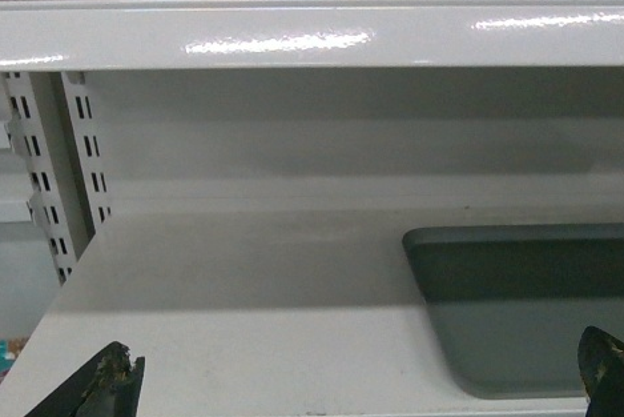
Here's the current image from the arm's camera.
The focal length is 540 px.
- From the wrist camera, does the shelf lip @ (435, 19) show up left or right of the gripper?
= right
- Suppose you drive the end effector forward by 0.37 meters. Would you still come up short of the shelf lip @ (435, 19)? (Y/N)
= N
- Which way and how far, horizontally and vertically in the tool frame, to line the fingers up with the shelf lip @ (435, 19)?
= 0.052 meters to the right, then 0.029 meters up
